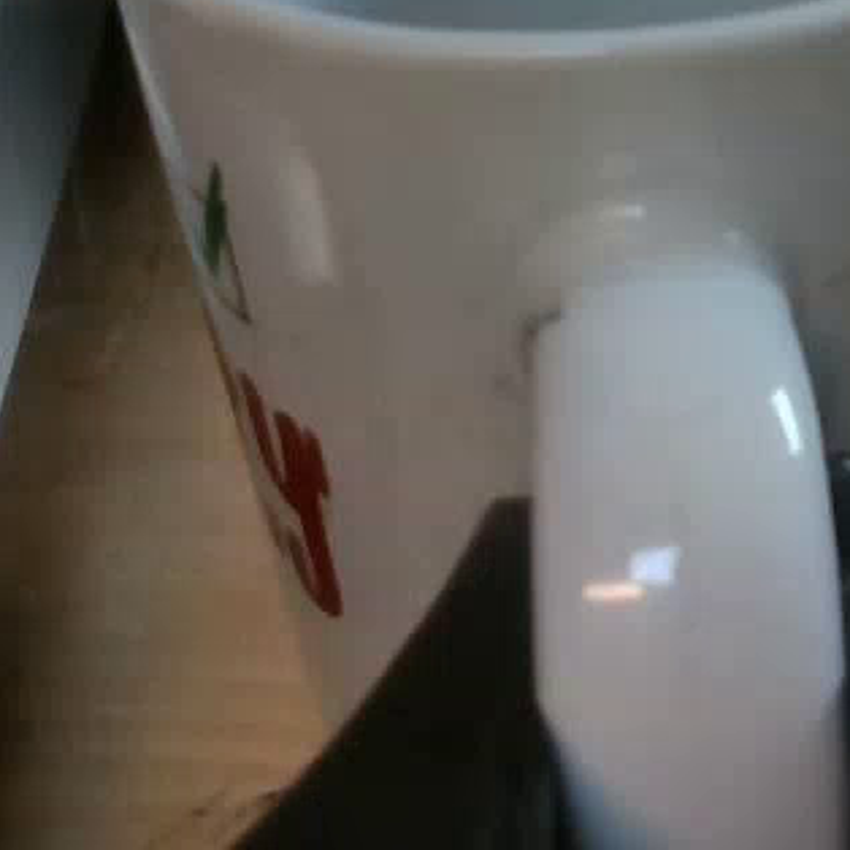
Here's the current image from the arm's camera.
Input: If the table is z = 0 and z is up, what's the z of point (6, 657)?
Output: 0.0 cm
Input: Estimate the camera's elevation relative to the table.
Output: 18.1 cm
